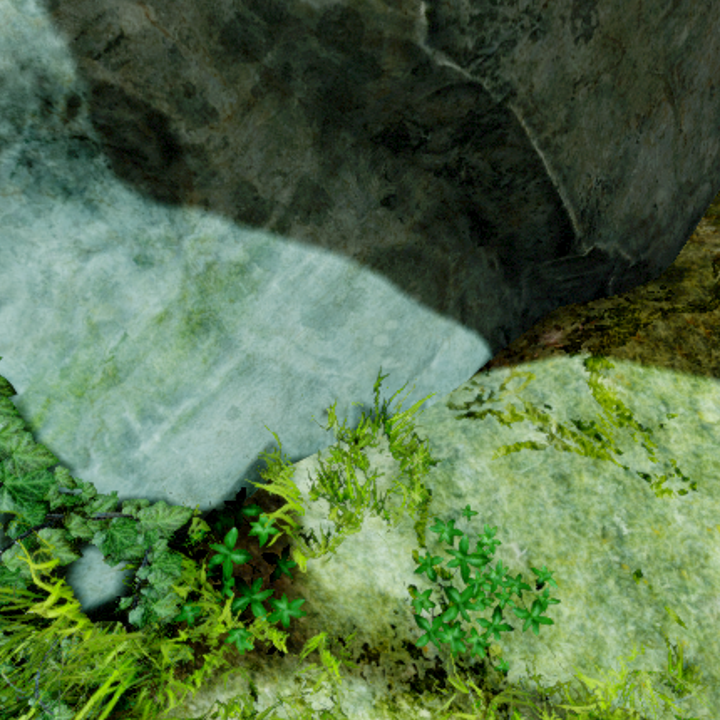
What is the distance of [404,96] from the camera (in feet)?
6.35

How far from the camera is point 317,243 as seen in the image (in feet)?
7.00

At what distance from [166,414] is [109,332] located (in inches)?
15.1

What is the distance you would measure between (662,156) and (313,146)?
1663 millimetres

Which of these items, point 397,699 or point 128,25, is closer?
point 128,25

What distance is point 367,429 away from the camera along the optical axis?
8.69ft

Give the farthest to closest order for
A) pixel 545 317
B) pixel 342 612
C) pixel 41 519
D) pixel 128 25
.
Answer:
pixel 545 317
pixel 342 612
pixel 41 519
pixel 128 25

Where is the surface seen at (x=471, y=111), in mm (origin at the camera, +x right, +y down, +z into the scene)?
(397, -881, 1991)

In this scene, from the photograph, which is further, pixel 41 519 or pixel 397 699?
pixel 397 699

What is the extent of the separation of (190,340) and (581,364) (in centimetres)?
181

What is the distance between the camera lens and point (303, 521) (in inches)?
93.3

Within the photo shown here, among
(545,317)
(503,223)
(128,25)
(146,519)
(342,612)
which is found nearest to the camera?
(128,25)

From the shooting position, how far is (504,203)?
237cm

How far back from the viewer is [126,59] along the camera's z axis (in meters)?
1.66

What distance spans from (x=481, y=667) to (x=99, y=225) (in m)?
2.34

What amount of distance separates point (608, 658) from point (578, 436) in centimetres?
93

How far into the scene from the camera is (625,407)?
2.49 metres

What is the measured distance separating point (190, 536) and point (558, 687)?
5.52 feet

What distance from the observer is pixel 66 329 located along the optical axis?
2.06 metres

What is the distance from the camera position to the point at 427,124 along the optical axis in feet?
6.71

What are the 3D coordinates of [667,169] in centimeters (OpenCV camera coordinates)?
(145, -89, 263)

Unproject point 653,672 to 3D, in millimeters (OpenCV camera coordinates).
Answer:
(1153, 1230, 2036)
